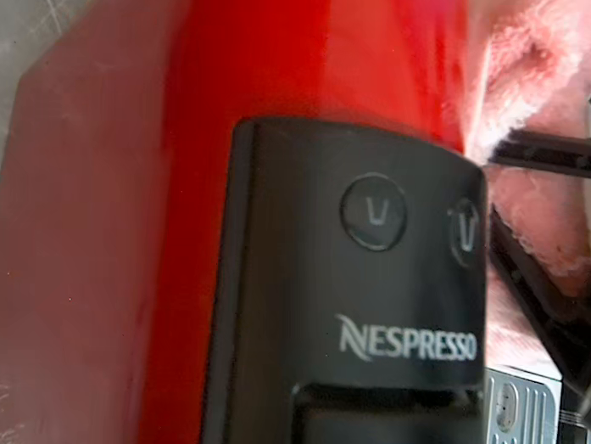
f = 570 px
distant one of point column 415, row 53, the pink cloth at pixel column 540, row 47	the pink cloth at pixel column 540, row 47
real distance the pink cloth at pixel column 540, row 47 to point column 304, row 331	11.2 centimeters
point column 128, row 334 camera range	11.4 centimeters
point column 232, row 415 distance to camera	9.5 centimeters
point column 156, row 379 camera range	10.4 centimeters
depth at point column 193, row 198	10.6 centimeters
